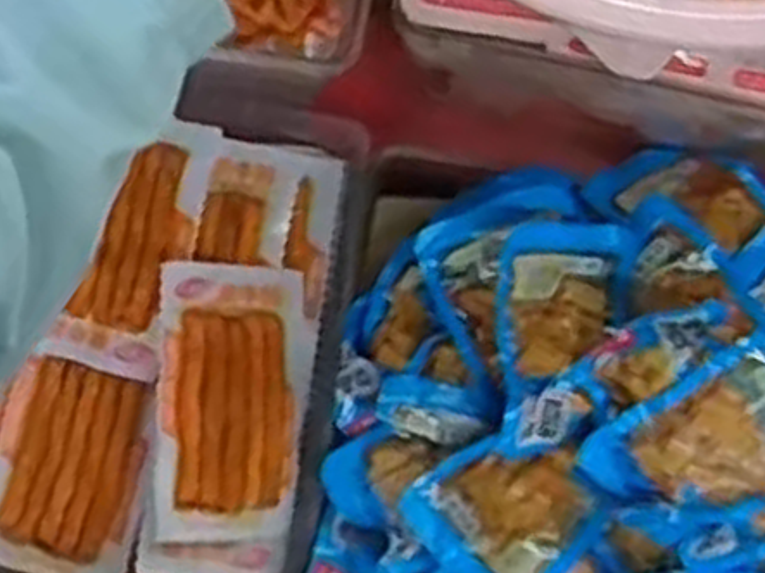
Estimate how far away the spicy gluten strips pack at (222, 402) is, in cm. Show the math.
Endpoints: (241, 265), (224, 545)
Real span ≈ 12.5 cm
Span in pixels = √((241 - 224)² + (545 - 265)²) = 281 px
Focal length ≈ 1280 px
Distance from the camera = focal length × real span / span in pixels = 1280 × 12.5 / 281 = 56.9 cm
